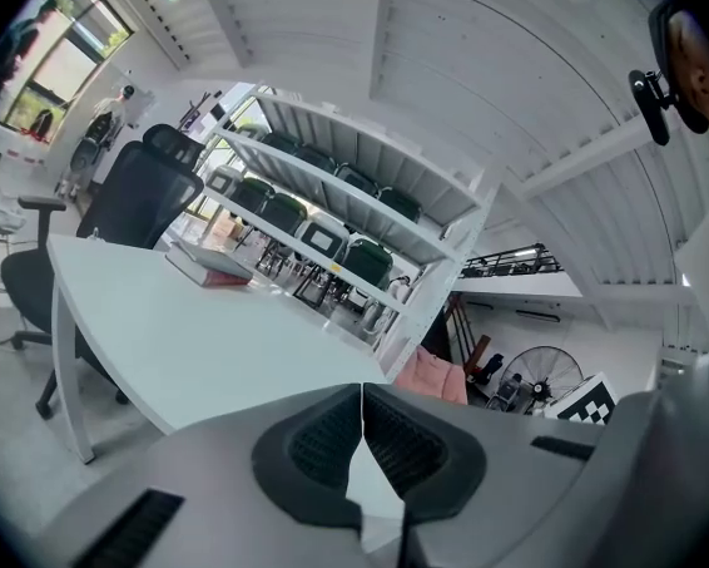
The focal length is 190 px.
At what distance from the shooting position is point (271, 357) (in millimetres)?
375

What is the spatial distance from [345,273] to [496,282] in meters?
5.241

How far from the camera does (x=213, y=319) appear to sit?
36.7 centimetres

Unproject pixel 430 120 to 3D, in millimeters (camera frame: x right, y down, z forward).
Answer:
(822, -1824, 1652)

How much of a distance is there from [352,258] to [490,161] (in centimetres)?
198.4

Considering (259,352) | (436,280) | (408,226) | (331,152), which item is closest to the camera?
(259,352)

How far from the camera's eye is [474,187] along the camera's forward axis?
5.449 feet

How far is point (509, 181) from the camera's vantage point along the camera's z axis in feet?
5.350

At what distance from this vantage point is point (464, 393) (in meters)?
1.365

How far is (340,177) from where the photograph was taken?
1.188 meters

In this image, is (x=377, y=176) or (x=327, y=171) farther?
(x=377, y=176)

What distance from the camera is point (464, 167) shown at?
1.756 meters

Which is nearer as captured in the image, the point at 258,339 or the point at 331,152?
the point at 258,339

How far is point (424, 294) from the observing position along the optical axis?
137.6 centimetres

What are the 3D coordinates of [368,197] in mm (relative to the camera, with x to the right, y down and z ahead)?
(83, -515, 1073)

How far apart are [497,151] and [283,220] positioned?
2316 mm

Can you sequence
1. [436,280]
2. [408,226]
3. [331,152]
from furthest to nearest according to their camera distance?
[331,152], [436,280], [408,226]

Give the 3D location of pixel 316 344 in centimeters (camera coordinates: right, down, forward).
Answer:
(-12.7, 19.8, 60.4)

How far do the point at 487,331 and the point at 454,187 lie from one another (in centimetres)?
568.7

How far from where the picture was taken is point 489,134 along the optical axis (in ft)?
4.702

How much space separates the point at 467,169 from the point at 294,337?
2.373 m

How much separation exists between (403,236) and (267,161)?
4.051 ft

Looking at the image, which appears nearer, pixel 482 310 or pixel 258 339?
pixel 258 339
